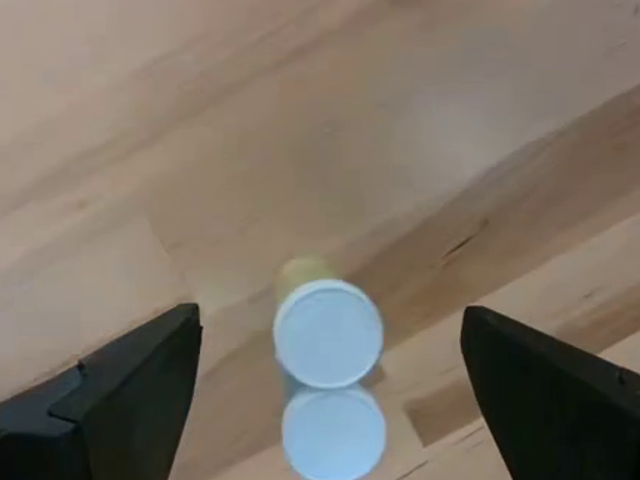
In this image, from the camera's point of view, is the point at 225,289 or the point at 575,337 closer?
the point at 225,289

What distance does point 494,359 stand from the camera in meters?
0.093

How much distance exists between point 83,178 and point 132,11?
0.201 ft

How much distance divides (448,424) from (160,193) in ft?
0.491

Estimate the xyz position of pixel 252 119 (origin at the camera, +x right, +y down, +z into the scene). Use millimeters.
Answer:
(-25, -44, 175)

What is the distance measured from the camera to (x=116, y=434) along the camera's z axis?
64 mm

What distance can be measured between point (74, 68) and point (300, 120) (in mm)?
81

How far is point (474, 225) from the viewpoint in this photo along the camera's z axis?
0.631 ft

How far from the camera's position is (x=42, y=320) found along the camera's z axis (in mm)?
176

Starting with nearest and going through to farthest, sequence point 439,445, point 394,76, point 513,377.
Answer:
point 513,377, point 394,76, point 439,445

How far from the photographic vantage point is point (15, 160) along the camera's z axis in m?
0.166

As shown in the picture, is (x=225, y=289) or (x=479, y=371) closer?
(x=479, y=371)

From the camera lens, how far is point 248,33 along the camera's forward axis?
0.170m

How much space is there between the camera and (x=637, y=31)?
190mm

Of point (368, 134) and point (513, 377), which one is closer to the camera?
point (513, 377)

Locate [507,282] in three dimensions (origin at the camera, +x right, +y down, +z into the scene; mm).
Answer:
(76, 17, 197)

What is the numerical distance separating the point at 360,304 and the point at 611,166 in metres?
0.139

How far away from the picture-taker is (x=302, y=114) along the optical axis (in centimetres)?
17.7

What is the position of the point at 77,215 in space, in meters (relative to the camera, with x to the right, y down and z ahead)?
(-0.089, -0.009, 0.172)

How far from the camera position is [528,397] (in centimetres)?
8.3

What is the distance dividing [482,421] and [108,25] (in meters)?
0.211

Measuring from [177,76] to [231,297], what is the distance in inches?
3.28

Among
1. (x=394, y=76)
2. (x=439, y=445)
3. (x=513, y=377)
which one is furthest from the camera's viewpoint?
(x=439, y=445)
